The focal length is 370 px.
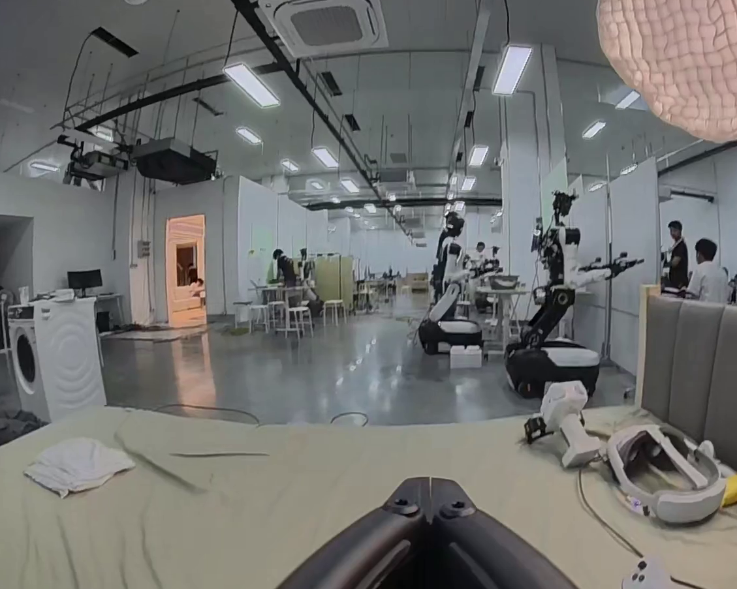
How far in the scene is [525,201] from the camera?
5.493 m

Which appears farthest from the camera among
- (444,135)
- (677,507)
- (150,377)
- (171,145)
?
(444,135)

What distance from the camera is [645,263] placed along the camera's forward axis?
7.369ft

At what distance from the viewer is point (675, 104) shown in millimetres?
841

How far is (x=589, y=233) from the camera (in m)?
3.410

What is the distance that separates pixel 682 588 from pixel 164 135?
832.7cm

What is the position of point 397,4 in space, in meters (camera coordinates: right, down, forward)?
(0.209, -4.127, 4.262)

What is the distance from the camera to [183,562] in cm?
44.3

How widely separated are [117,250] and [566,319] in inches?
313.33

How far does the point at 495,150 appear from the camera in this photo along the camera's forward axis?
665.5cm

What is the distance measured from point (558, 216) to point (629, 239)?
0.725m

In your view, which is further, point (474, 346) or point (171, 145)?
point (171, 145)

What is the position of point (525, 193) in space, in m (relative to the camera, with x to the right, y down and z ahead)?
(2.481, -1.685, 5.499)

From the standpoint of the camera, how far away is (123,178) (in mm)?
6440

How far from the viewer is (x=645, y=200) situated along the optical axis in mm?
2185

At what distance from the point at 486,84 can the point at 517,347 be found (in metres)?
5.484

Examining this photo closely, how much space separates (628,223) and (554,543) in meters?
2.960

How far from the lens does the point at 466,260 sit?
13.182 feet

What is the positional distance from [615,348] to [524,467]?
9.430 feet

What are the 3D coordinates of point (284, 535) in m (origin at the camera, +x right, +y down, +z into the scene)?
(-0.158, 0.398, 0.533)

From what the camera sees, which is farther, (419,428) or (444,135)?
(444,135)

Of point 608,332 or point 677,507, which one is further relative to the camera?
point 608,332

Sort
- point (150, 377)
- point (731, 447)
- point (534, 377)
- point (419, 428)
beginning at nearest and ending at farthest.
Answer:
point (731, 447)
point (419, 428)
point (534, 377)
point (150, 377)
